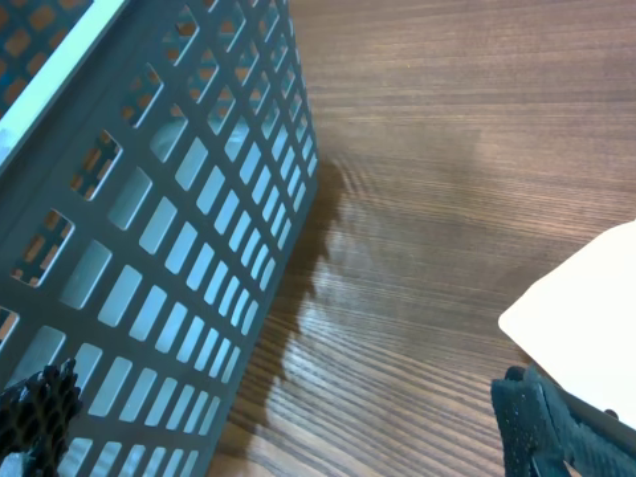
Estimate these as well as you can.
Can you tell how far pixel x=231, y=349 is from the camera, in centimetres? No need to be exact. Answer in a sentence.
Looking through the camera, pixel x=231, y=349 is about 30 cm away.
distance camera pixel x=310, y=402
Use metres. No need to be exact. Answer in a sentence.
Pixel x=310, y=402 is at a depth of 0.33 m.
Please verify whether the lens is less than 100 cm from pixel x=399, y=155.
Yep
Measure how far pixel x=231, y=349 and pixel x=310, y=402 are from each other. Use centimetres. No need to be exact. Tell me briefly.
Straight-line distance, pixel x=231, y=349 to pixel x=310, y=402: 8 cm.
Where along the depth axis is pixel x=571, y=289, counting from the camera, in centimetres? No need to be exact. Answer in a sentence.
Pixel x=571, y=289 has a depth from the camera of 29 cm.
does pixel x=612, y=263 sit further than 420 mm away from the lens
Nope
